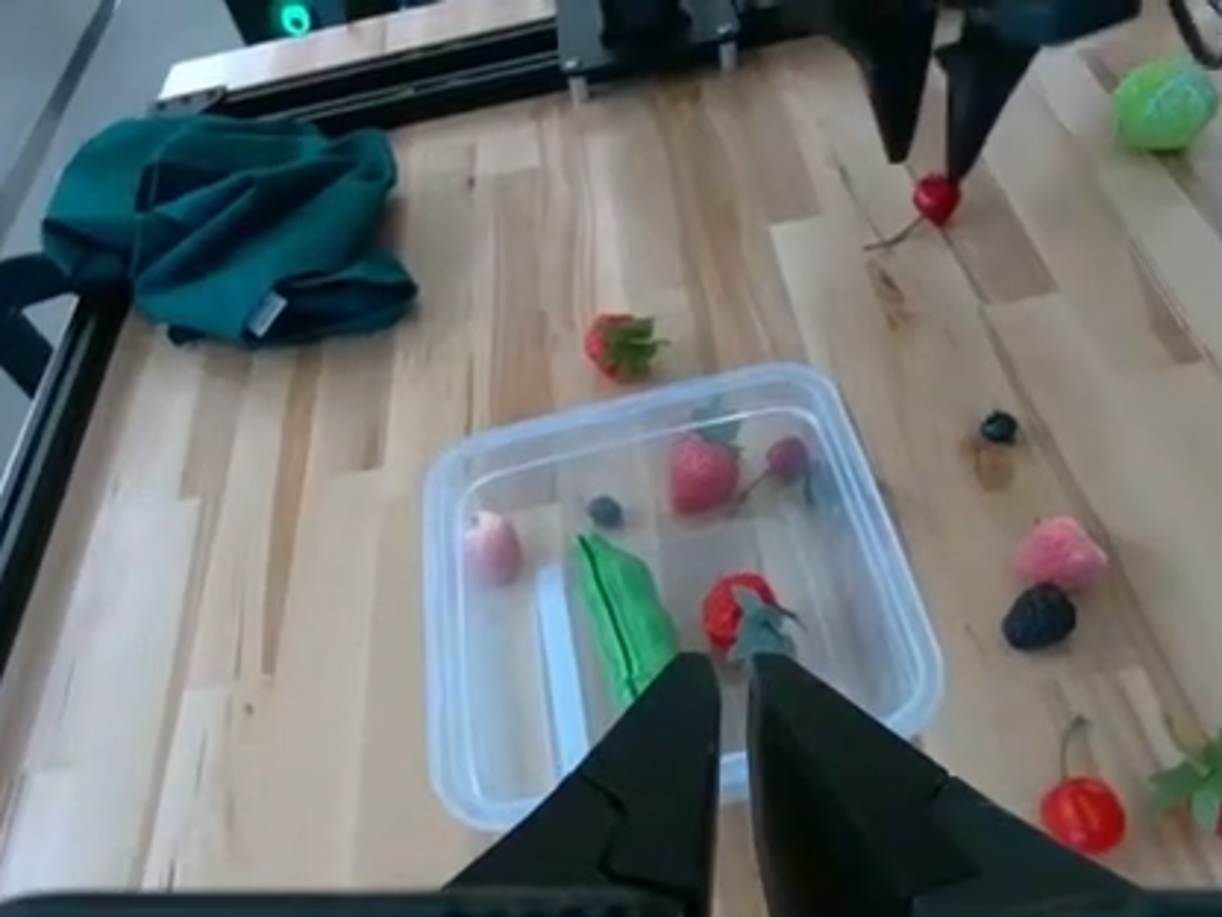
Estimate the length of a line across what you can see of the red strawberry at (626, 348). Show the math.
Real size ~ 3.7 cm
Edge pixels: (584, 341), (654, 353)
Size in pixels = sqrt((654 - 584)**2 + (353 - 341)**2) = 71 px
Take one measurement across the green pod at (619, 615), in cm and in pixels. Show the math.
Real size ~ 3.1 cm
Edge pixels: (590, 625), (660, 603)
Size in pixels = sqrt((660 - 590)**2 + (625 - 603)**2) = 73 px
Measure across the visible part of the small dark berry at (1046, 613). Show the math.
Real size ~ 2.7 cm
Edge pixels: (1006, 634), (1070, 602)
Size in pixels = sqrt((1070 - 1006)**2 + (634 - 602)**2) = 72 px
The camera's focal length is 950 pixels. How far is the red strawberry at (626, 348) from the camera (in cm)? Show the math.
Depth = focal length * real size / size in pixels = 950 * 3.7 / 71 = 49.5 cm
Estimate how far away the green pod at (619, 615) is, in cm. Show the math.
Depth = focal length * real size / size in pixels = 950 * 3.1 / 73 = 40.3 cm
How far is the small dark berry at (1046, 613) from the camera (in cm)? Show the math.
Depth = focal length * real size / size in pixels = 950 * 2.7 / 72 = 35.6 cm
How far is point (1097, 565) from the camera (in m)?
0.38
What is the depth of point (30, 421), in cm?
56.0
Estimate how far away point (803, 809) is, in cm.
8.0
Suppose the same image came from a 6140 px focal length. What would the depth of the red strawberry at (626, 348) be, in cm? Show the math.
Depth = focal length * real size / size in pixels = 6140 * 3.7 / 71 = 320.0 cm
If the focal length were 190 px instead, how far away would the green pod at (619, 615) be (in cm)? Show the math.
Depth = focal length * real size / size in pixels = 190 * 3.1 / 73 = 8.1 cm
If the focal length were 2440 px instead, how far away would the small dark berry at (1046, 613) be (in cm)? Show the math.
Depth = focal length * real size / size in pixels = 2440 * 2.7 / 72 = 91.5 cm
